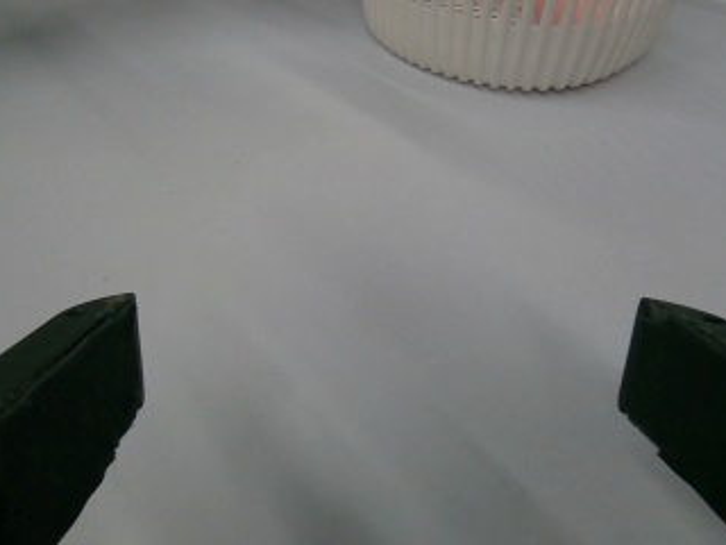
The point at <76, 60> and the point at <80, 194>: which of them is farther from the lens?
the point at <76, 60>
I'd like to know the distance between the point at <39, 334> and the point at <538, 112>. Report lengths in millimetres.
approx. 208 millimetres
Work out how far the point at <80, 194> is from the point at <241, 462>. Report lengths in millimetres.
approx. 140 millimetres
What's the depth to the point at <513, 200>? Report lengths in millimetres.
approx. 184 millimetres
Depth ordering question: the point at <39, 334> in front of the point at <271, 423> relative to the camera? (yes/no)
yes
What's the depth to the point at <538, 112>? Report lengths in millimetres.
approx. 217 millimetres
